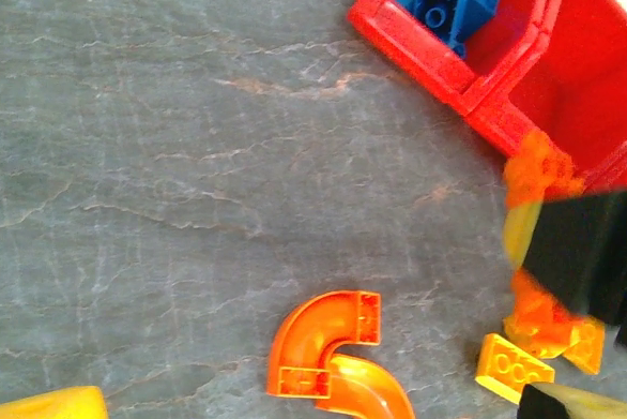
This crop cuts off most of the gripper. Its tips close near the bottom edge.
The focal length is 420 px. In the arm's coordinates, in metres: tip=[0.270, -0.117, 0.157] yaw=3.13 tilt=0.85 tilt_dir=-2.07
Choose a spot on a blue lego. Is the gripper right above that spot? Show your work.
Blue lego: at (453, 13)
Going straight down, the gripper lands at: (180, 385)
Gap right in the image: about 0.171 m
Gap up in the image: about 0.263 m
Image right, in the arm's axes = (cos(yaw), sin(yaw)) = (cos(3.13), sin(3.13)) = (-1.000, 0.012)
Image up, in the arm's axes = (-sin(yaw), cos(yaw)) = (-0.012, -1.000)
Move = gap right * image right + gap up * image up = 0.171 * (-1.000, 0.012) + 0.263 * (-0.012, -1.000) = (-0.174, -0.261) m
Goal = tip + move = (0.270, -0.117) + (-0.174, -0.261) = (0.096, -0.378) m
Length of the move = sqrt((-0.174)^2 + (-0.261)^2) = 0.314 m
Lined up (within 0.02 m)? 0.314 >= 0.02, so no
